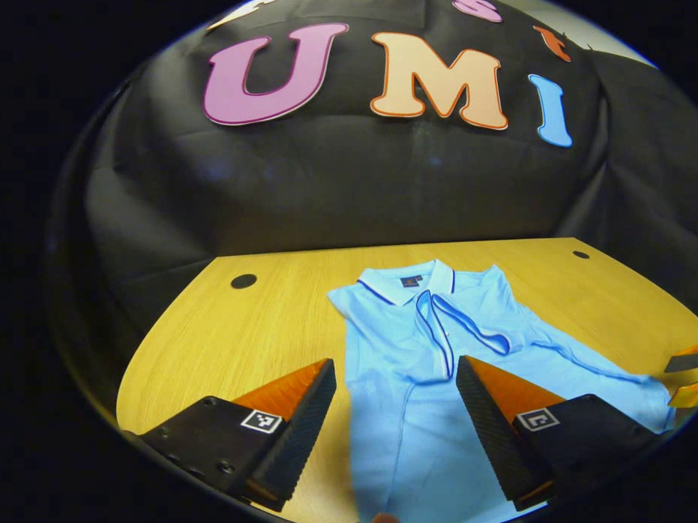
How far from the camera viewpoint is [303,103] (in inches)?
15.02

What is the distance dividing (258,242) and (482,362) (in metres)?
0.517

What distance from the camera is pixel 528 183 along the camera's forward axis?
447 mm

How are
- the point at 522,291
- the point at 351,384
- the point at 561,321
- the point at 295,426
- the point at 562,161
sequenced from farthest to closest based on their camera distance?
the point at 562,161
the point at 522,291
the point at 561,321
the point at 351,384
the point at 295,426

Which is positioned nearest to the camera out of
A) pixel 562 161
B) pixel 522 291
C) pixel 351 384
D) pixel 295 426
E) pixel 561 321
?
pixel 295 426

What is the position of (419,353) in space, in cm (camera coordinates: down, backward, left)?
(11.7, -24.0, -7.5)

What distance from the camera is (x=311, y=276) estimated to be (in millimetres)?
441

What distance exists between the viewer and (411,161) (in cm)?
44.3

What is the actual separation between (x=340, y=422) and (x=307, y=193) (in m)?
0.448

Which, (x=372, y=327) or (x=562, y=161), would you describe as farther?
(x=562, y=161)

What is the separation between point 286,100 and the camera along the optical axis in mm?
374

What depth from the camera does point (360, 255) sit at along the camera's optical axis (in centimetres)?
50.7

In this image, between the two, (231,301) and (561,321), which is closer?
(561,321)

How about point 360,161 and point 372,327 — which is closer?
point 372,327

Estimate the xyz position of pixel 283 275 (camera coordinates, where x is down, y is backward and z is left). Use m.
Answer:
(0.029, -0.447, 0.126)

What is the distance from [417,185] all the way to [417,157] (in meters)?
0.068

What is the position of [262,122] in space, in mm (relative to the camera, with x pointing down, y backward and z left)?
(-323, -400, 197)

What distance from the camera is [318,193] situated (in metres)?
0.477

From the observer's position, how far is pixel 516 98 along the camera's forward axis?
340mm

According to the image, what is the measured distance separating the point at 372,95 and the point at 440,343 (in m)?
0.512

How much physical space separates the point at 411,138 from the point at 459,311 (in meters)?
0.386

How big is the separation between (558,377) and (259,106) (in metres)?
0.696

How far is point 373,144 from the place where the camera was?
428 mm
